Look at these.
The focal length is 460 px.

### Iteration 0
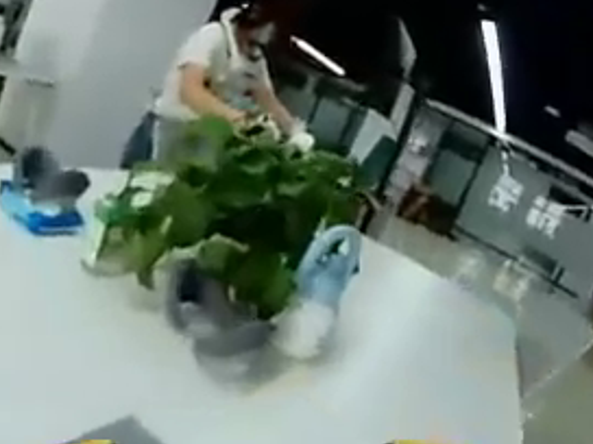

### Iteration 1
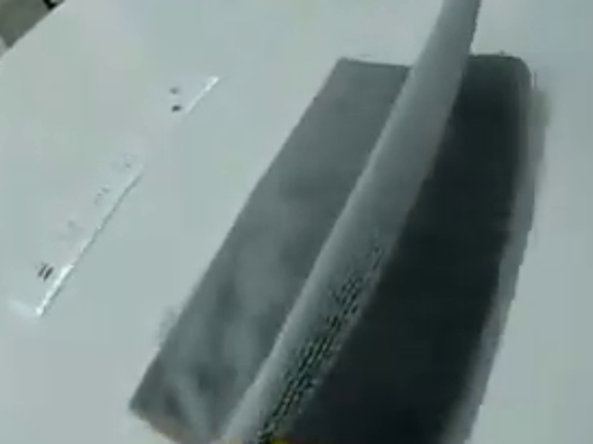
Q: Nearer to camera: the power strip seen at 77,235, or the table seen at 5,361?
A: the table
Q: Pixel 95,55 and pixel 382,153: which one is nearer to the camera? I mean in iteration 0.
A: pixel 382,153
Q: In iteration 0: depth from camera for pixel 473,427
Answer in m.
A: 0.67 metres
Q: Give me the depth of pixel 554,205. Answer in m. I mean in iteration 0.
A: 5.31 metres
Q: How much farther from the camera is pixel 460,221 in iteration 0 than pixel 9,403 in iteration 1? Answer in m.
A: 5.61 metres
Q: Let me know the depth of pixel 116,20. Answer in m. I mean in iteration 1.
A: 0.64 metres
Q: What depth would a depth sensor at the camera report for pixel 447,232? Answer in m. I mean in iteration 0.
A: 5.93 metres
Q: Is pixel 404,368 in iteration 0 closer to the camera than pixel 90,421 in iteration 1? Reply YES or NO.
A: NO
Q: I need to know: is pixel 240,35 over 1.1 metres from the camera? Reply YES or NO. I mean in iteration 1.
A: NO
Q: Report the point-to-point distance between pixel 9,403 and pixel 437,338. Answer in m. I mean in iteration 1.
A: 0.30 metres
